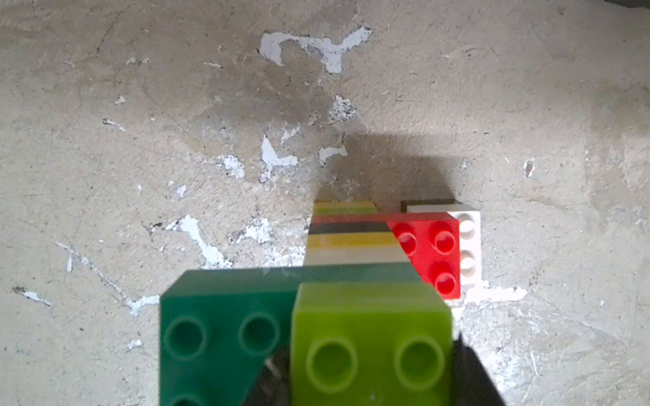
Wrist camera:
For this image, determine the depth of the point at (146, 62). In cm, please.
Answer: 23.6
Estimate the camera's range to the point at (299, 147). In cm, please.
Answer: 24.1
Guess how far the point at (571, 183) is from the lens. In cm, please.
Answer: 24.3
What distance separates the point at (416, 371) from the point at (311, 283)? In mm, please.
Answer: 30
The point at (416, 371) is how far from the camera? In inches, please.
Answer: 3.5
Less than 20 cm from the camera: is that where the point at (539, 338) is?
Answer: No
